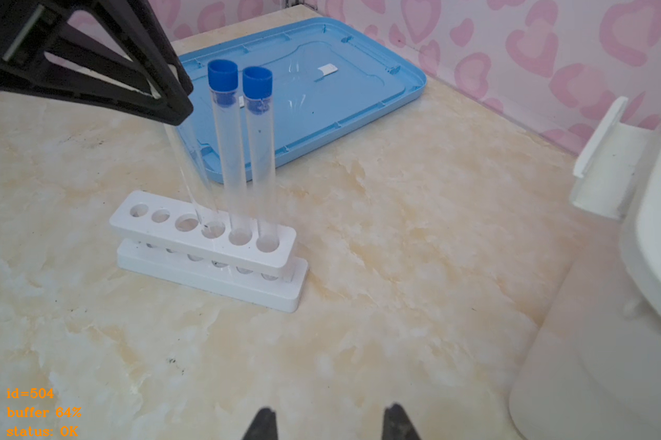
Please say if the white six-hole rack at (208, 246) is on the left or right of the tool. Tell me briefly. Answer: Relative to the gripper, the white six-hole rack at (208, 246) is on the left.
